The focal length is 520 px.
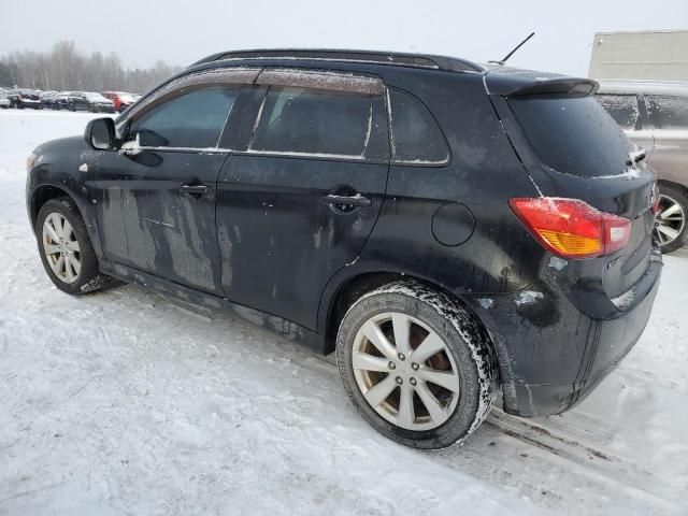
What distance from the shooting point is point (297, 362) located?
3193 mm

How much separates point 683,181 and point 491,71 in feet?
15.2

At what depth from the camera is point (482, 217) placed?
82.0 inches

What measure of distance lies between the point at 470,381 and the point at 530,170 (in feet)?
3.00

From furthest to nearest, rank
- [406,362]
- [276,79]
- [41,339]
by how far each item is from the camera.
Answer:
[41,339] > [276,79] > [406,362]

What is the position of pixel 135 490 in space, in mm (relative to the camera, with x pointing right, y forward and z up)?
(-864, 2139, -966)

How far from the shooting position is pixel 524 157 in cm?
206

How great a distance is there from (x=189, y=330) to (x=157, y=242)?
668 mm

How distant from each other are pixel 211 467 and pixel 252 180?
55.6 inches

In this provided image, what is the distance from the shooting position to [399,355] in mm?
2377

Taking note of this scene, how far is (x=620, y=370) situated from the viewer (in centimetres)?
326

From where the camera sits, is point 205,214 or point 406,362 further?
point 205,214

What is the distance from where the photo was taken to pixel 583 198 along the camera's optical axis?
2.01 meters

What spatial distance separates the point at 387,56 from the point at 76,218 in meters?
2.61

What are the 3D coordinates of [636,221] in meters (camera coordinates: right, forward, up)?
(1.32, 2.32, 0.16)

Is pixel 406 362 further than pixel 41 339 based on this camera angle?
No

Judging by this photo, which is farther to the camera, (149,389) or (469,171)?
(149,389)

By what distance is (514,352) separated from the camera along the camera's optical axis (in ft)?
7.05

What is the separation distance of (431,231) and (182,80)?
2008 mm

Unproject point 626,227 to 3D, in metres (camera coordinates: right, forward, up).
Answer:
(1.17, 2.14, 0.13)

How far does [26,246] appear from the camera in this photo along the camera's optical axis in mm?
5219

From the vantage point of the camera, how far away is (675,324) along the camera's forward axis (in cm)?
391

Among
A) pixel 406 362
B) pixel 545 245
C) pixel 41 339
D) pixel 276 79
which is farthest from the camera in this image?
pixel 41 339
